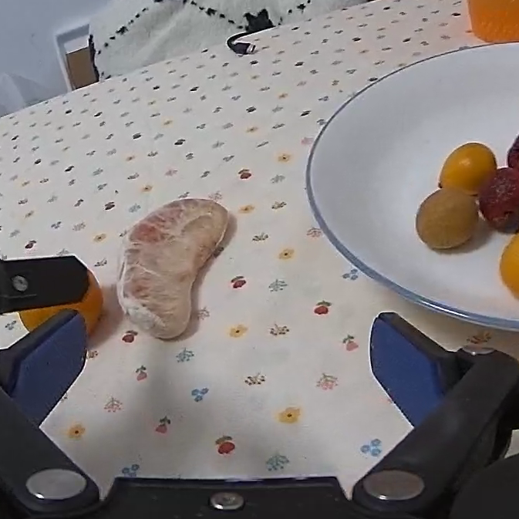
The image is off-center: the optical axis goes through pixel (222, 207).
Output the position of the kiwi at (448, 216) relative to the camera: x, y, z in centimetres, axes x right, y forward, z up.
(9.0, 22.4, -1.5)
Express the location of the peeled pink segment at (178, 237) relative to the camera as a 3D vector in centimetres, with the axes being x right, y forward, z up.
(-2.5, 28.8, -2.8)
